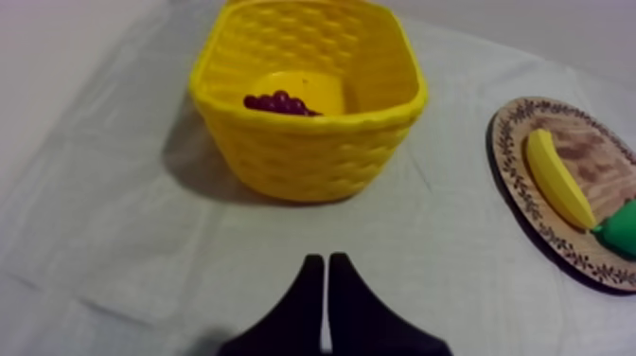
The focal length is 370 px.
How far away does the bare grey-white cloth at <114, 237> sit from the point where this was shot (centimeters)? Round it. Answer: 29 centimeters
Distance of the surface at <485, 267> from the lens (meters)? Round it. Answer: 0.30 meters
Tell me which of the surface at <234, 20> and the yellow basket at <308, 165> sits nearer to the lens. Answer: the yellow basket at <308, 165>
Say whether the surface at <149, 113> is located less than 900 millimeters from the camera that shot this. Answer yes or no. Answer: yes
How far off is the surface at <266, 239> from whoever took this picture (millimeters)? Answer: 305 millimeters
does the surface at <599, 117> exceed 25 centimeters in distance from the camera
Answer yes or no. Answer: yes
